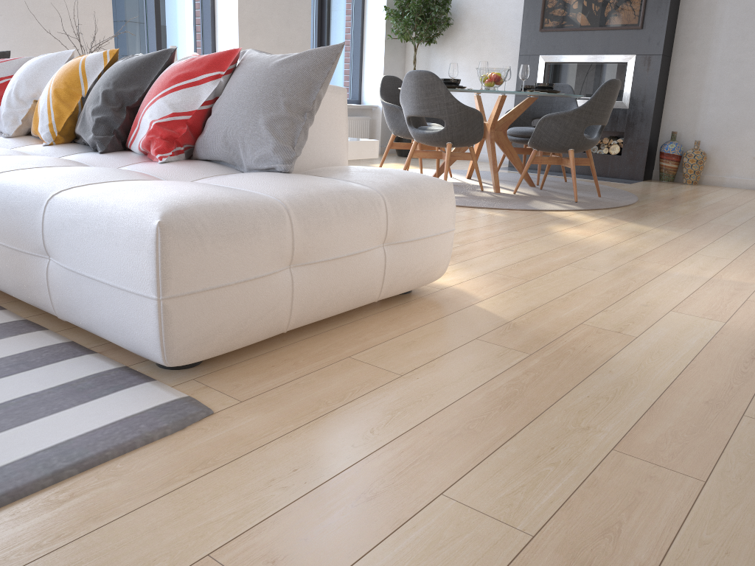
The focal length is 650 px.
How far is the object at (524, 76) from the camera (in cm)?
524.6
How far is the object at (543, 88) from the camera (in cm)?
502.1
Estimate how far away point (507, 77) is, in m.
5.532
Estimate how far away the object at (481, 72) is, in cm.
509.1
